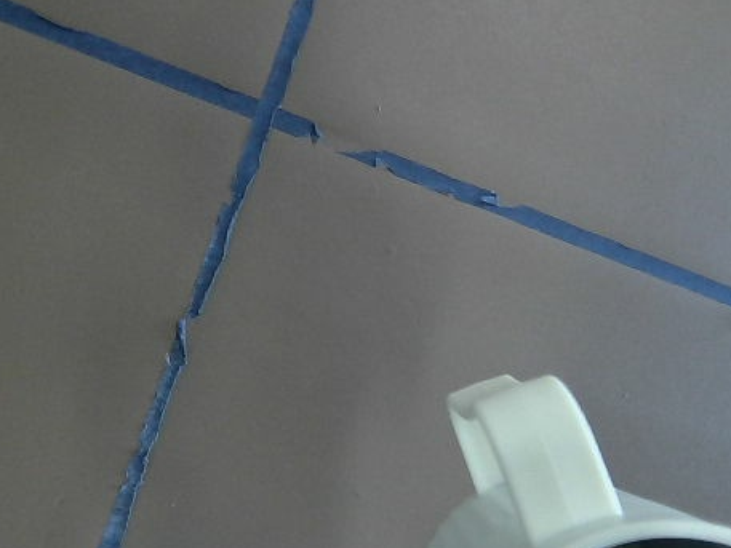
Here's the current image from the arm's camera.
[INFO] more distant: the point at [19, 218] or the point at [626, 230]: the point at [626, 230]
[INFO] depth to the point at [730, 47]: 41 centimeters
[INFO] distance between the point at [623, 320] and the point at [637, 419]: 6 centimeters
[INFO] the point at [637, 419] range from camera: 41 centimeters
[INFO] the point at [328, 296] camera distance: 37 centimeters
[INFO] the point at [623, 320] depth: 40 centimeters
